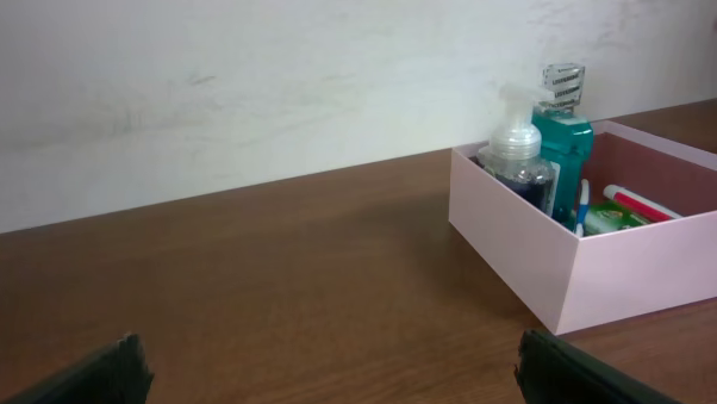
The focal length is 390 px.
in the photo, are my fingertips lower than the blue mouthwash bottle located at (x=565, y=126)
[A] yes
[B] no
[A]
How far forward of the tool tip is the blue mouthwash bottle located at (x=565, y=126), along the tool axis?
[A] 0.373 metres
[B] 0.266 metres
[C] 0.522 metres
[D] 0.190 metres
[B]
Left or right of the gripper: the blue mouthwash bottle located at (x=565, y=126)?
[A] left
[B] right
[B]
